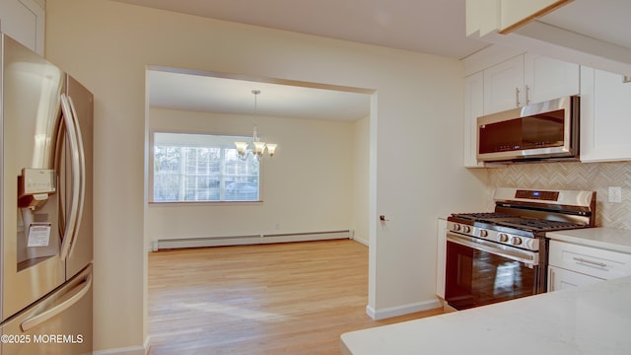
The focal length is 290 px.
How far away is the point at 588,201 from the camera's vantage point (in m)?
2.16

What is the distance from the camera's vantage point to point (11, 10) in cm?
157

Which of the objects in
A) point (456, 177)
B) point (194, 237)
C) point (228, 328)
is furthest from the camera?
point (194, 237)

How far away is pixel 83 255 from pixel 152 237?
3594 millimetres

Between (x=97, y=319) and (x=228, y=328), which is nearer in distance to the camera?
(x=97, y=319)

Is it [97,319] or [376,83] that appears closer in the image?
[97,319]

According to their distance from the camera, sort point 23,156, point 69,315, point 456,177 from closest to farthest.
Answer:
point 23,156, point 69,315, point 456,177

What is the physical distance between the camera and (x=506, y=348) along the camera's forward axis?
0.54m

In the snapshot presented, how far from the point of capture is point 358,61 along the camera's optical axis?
259 centimetres

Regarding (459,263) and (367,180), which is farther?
(367,180)

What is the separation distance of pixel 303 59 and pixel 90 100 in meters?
1.54

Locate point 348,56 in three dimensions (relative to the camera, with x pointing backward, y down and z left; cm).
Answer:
(-256, -107, -29)

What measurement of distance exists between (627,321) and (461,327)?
0.37 meters

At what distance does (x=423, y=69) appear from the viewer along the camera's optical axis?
111 inches

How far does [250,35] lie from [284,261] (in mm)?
3248

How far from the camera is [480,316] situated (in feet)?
2.24

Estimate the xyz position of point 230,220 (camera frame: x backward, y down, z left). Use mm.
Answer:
(-5457, 808, 1606)

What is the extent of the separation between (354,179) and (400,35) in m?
3.97

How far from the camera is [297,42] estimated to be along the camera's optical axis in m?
2.40

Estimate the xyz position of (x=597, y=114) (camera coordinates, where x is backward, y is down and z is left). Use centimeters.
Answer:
(-194, -42, -189)

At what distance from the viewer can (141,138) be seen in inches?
81.3

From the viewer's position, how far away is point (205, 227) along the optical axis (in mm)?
5309

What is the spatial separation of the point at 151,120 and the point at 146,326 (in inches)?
154
